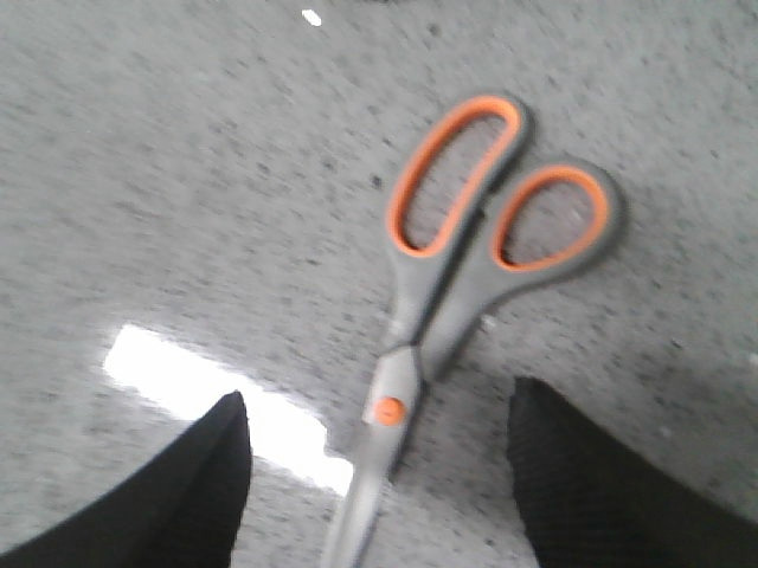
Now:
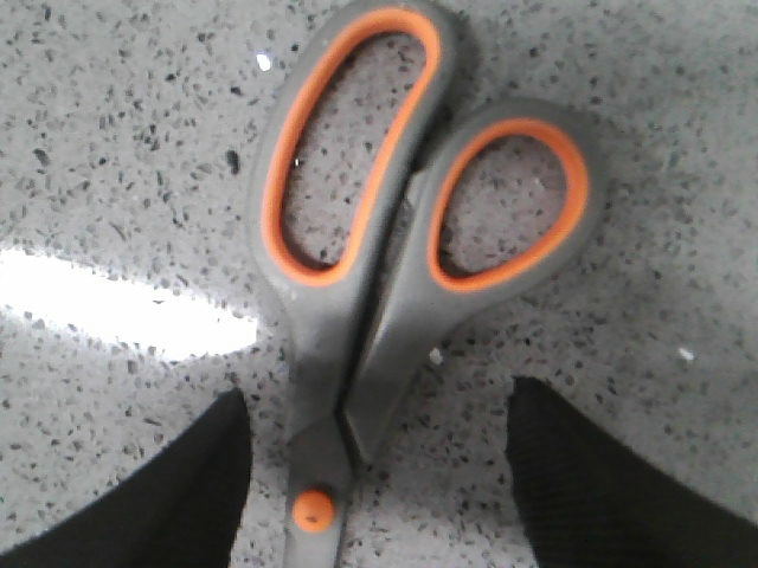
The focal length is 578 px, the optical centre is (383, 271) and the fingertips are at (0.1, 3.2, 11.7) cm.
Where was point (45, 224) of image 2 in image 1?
[257, 208]
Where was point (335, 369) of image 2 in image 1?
[418, 314]
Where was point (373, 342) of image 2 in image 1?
[446, 299]
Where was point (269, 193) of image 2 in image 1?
[395, 198]
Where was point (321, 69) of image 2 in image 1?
[442, 132]
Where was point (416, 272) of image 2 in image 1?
[481, 256]
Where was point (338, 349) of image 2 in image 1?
[421, 302]
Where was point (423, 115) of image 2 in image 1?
[501, 161]
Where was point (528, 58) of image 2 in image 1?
[577, 137]
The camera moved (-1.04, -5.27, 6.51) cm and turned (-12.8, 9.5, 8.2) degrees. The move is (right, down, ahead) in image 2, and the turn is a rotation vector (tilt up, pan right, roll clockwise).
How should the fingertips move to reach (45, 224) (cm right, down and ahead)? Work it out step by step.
In image 1: (257, 208)
Lens distortion: small
Corrected for the turn = (257, 208) rotated by (12.8, -9.5, -8.2) degrees = (124, 93)
Parallax in y = 93 - 224 = -131 px
Pixels from centre = 93 - 271 = -178 px
Depth = (focal length * move down - pixels from centre * move ahead) / parallax = (578 * (-5.27) - (-178) * 6.51) / (-131) = (-3046.06 - (-1158.78)) / (-131) = -1887.28 / (-131) = 14.4 cm
Right of the camera = (x - centre x) * depth / focal length = (45 - 383) * 14.4 / 578 = -8.4 cm
Down from the camera = (y - centre y) * depth / focal length = (224 - 271) * 14.4 / 578 = -1.2 cm
From the fingertips = (right, down, depth) - fingertips = (-8.4, -1.2, 14.4) - (0.1, 3.2, 11.7) = (-8.5, -4.4, 2.7) cm
Would closing now pinch that exact spot? no
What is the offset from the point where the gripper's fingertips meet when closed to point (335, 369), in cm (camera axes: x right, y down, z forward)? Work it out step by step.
In image 1: (418, 314)
Lens distortion: small
Corrected for the turn = (418, 314) rotated by (12.8, -9.5, -8.2) degrees = (318, 186)
Parallax in y = 186 - 369 = -183 px
Pixels from centre = 186 - 271 = -85 px
Depth = (focal length * move down - pixels from centre * move ahead) / parallax = (578 * (-5.27) - (-85) * 6.51) / (-183) = (-3046.06 - (-553.35)) / (-183) = -2492.71 / (-183) = 13.6 cm
Right of the camera = (x - centre x) * depth / focal length = (335 - 383) * 13.6 / 578 = -1.1 cm
Down from the camera = (y - centre y) * depth / focal length = (369 - 271) * 13.6 / 578 = 2.3 cm
From the fingertips = (right, down, depth) - fingertips = (-1.1, 2.3, 13.6) - (0.1, 3.2, 11.7) = (-1.2, -0.9, 1.9) cm
Would closing now pinch that exact spot? no
